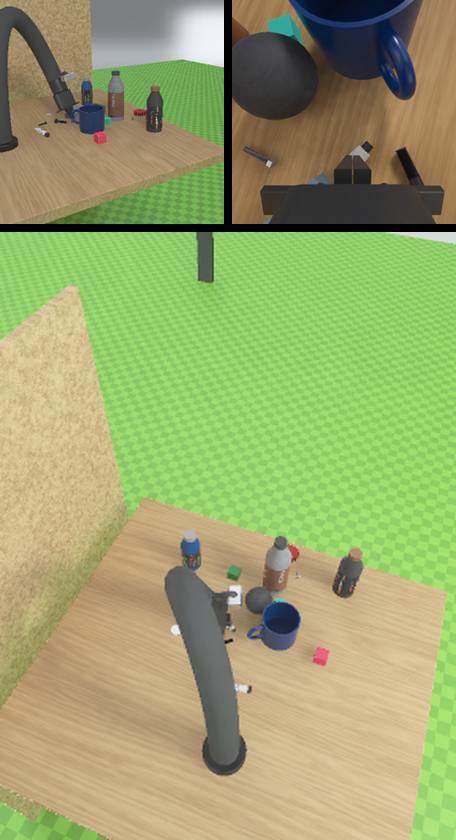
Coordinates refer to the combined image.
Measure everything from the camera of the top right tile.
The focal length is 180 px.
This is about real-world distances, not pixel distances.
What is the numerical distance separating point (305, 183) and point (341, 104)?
0.08m

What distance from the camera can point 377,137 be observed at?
154mm

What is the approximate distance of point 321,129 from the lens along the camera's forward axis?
16.5cm

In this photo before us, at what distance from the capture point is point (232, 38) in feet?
0.50

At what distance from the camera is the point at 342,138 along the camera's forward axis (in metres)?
0.16

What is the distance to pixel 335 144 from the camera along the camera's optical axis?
16.0 cm

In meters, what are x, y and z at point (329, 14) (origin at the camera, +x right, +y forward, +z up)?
(-0.014, 0.177, 0.096)

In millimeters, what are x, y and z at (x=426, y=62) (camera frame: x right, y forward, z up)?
(75, 158, 45)

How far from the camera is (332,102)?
167mm

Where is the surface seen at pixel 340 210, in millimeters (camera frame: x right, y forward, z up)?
(-1, 76, -42)

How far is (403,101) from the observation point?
156mm

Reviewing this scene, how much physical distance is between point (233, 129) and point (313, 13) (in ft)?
0.44

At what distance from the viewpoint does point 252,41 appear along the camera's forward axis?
116 millimetres

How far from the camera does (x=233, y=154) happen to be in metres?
0.18

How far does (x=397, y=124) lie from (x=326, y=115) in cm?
6.5

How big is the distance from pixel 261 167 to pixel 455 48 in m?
0.21

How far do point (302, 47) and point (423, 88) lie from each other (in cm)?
10.7

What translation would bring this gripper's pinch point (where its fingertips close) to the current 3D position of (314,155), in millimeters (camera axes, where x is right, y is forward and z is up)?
(-33, 17, -1)

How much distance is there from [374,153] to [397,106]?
0.152 feet
